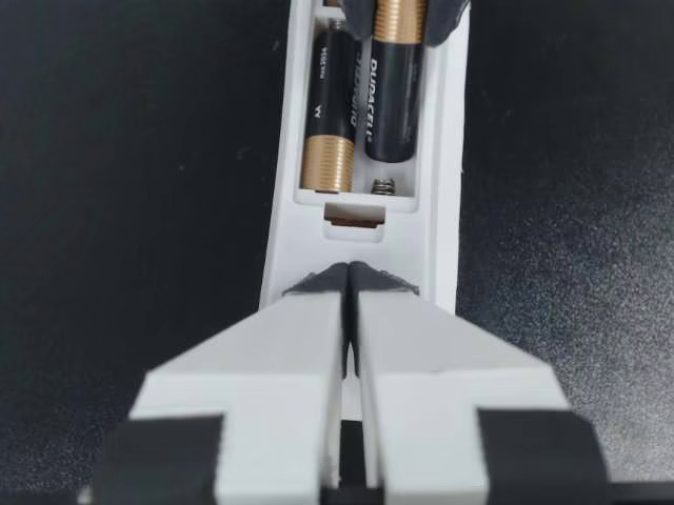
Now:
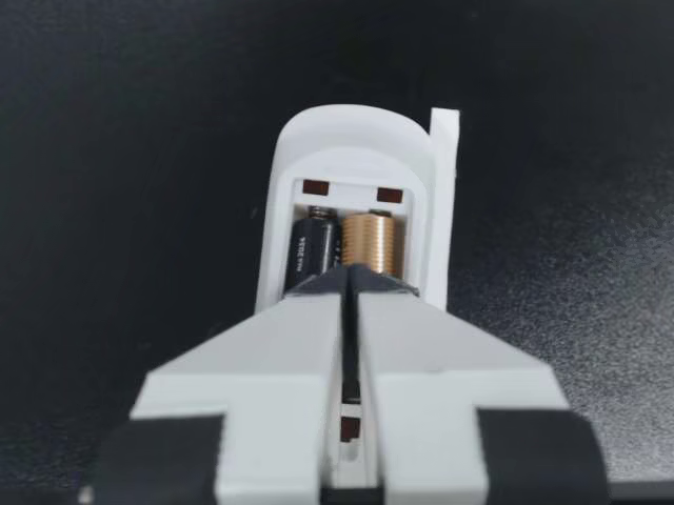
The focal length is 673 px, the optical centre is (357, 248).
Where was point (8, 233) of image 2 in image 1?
[40, 66]
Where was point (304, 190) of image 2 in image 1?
[324, 4]
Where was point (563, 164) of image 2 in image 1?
out of view
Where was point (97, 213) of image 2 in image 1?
[124, 45]
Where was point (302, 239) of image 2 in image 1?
[324, 47]
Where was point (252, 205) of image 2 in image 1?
[273, 35]
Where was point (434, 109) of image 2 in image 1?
out of view
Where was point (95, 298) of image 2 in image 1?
[125, 125]
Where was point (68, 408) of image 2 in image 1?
[105, 226]
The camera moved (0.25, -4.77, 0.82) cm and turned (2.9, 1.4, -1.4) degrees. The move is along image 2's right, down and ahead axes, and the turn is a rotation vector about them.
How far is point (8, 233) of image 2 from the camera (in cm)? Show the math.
Match in image 1: (40, 66)
Lens distortion: small
With the camera's turn undone = (40, 66) rotated by (-2.9, -1.4, 1.4) degrees = (28, 92)
Shift in y = 92 - 233 = -141 px
Pixels from centre = 92 - 248 = -156 px
Depth = (focal length · move down - pixels from centre · move ahead) / shift = (673 · (-4.77) - (-156) · 0.82) / (-141) = (-3210.21 - (-127.92)) / (-141) = -3082.29 / (-141) = 21.9 cm
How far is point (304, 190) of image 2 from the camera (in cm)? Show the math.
Match in image 1: (324, 4)
Lens distortion: small
With the camera's turn undone = (324, 4) rotated by (-2.9, -1.4, 1.4) degrees = (314, 41)
Shift in y = 41 - 190 = -149 px
Pixels from centre = 41 - 248 = -207 px
Depth = (focal length · move down - pixels from centre · move ahead) / shift = (673 · (-4.77) - (-207) · 0.82) / (-149) = (-3210.21 - (-169.74)) / (-149) = -3040.47 / (-149) = 20.4 cm
